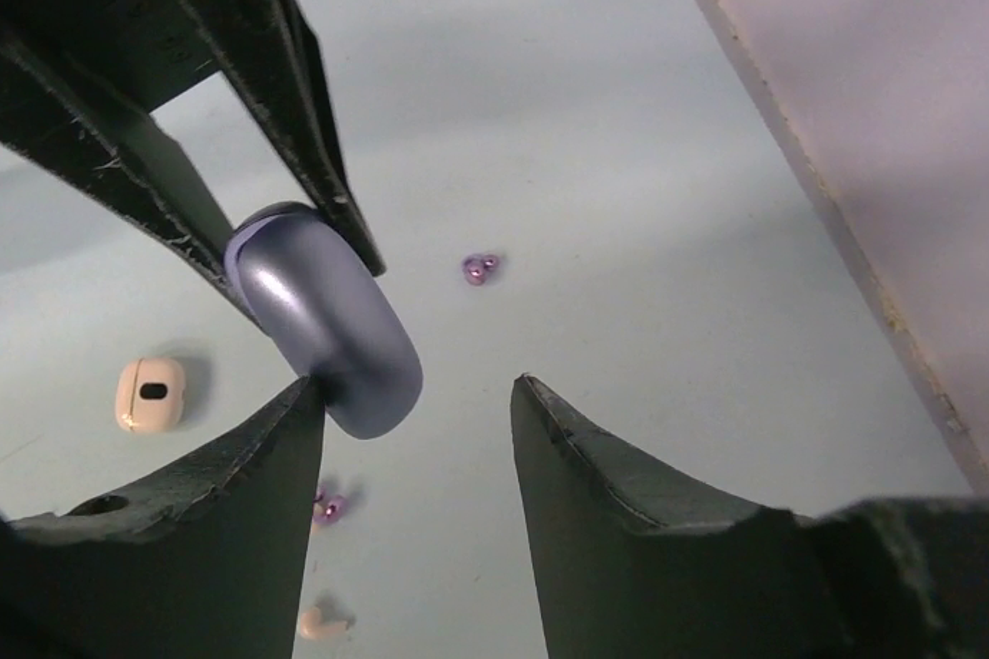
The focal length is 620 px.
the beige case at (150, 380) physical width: 4 cm
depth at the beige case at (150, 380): 43 cm
